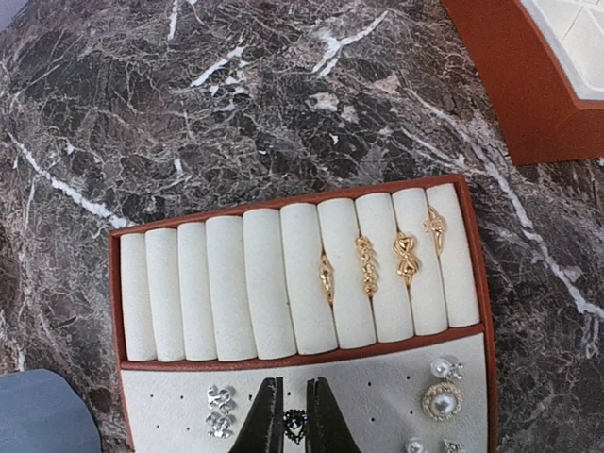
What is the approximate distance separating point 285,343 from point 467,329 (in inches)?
2.67

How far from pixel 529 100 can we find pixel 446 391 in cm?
12.5

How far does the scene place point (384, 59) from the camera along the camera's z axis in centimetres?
15.8

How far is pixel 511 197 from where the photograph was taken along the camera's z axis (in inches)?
5.19

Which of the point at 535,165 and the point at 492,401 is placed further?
the point at 535,165

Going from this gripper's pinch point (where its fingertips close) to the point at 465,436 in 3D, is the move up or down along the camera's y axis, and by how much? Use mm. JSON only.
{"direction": "down", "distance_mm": 27}

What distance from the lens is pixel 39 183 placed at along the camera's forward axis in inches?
7.00

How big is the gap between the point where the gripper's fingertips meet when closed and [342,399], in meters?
0.022

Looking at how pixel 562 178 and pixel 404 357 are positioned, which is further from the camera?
pixel 562 178

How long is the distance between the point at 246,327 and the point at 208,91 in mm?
130

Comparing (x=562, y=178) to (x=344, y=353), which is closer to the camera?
(x=344, y=353)

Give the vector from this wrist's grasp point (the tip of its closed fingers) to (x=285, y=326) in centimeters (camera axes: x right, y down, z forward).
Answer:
(-0.3, -1.6, 2.1)

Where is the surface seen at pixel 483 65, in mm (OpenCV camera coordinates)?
(102, -87, 138)

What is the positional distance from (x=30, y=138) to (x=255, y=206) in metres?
0.214

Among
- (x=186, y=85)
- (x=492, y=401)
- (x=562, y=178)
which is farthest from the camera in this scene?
(x=186, y=85)

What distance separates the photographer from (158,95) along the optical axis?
0.175m

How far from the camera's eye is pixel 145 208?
158 mm

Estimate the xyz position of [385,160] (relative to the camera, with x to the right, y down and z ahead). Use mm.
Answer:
(43, -31, 145)

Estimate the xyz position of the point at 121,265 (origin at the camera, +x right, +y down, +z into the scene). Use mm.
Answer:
(-77, 17, 130)

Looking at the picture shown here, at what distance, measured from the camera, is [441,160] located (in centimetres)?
14.1

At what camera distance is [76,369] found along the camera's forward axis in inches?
5.69

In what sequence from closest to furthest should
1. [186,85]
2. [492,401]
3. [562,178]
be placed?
[492,401] → [562,178] → [186,85]

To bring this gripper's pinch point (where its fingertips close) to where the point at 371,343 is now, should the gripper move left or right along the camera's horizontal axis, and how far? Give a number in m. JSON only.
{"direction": "right", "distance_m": 0.028}

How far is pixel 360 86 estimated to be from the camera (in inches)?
6.13

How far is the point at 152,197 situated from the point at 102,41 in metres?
0.164

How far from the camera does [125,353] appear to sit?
0.400 feet

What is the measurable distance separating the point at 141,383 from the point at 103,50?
0.236 metres
